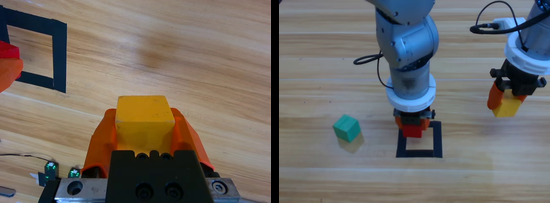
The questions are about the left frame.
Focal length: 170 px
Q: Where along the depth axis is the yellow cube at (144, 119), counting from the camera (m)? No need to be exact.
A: Roughly 0.12 meters.
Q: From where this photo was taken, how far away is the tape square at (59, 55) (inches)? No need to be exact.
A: Approximately 9 inches.
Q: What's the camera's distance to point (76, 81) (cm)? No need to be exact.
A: I'd estimate 25 centimeters.
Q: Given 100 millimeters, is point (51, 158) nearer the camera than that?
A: No.
